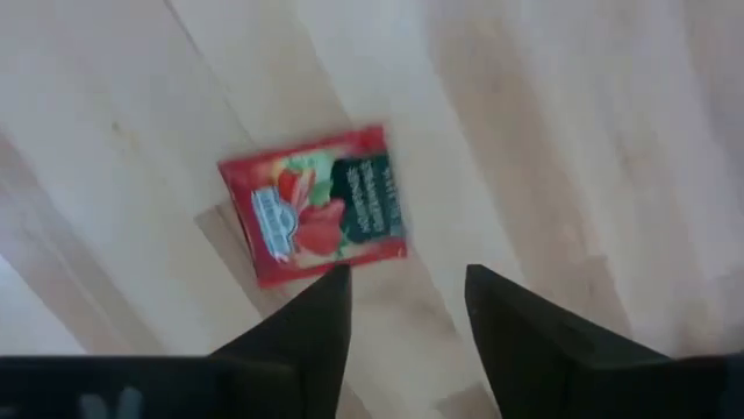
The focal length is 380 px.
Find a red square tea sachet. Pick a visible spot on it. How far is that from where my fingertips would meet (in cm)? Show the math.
Where the fingertips would meet: at (409, 276), depth ≈ 10.9 cm
Red square tea sachet: at (314, 193), depth ≈ 17.3 cm
Forward = object depth - fingertip depth = 17.3 - 10.9 = 6.4 cm
Right of the fingertips ≈ -3.7 cm
Down from the fingertips ≈ -2.7 cm
Distance = sqrt(forward^2 + right^2 + down^2) = sqrt(6.4^2 + (-3.7)^2 + (-2.7)^2) = 7.9 cm
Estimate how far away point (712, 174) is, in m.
0.186
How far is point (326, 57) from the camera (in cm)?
16.2
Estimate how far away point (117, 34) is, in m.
0.155
